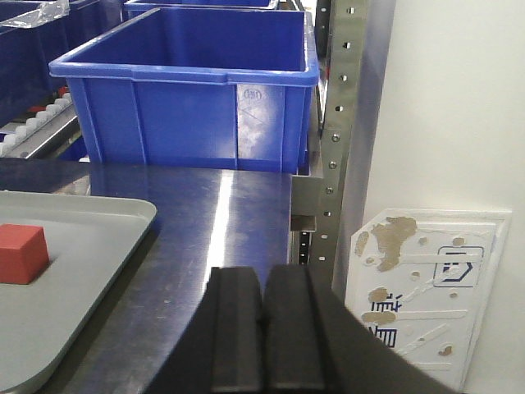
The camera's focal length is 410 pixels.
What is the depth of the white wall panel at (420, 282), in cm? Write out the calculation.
Physical size ≈ 31.3 cm
Edge pixels: (348, 262), (487, 301)
Size in pixels = √((487 - 348)² + (301 - 262)²) = 144 px
Distance from the camera = focal length · physical size / size in pixels = 410 · 31.3 / 144 = 89.1 cm
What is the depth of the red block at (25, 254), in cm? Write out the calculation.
Physical size ≈ 4.8 cm
Edge pixels: (25, 225), (25, 284)
Size in pixels = 284 - 225 = 59 px
Distance from the camera = focal length · physical size / size in pixels = 410 · 4.8 / 59 = 33.4 cm
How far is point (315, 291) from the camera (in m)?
0.099
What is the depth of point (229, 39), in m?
0.866
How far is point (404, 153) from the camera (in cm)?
74.3
